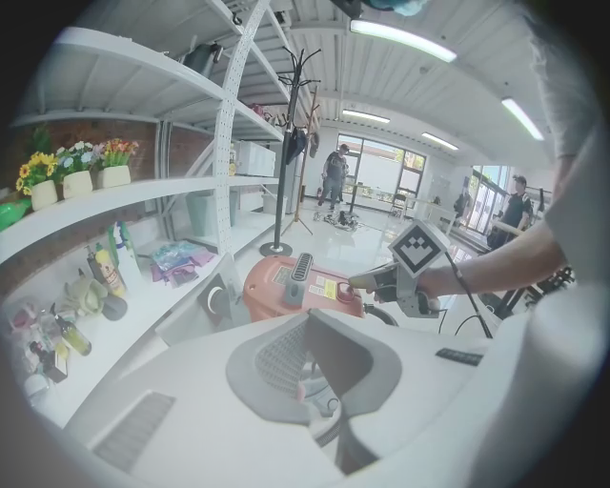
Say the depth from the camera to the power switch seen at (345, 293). 29.1 centimeters
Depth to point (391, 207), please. 488.1 centimeters
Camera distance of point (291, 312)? 22.5 centimeters
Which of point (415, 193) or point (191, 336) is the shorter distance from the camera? point (191, 336)
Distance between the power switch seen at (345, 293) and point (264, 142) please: 171.9 centimeters
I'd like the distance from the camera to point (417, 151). 397.6 centimeters
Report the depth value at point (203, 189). 52.6 centimeters
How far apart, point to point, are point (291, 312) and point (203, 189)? 62.2 centimeters
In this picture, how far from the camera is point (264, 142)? 137.9 centimeters
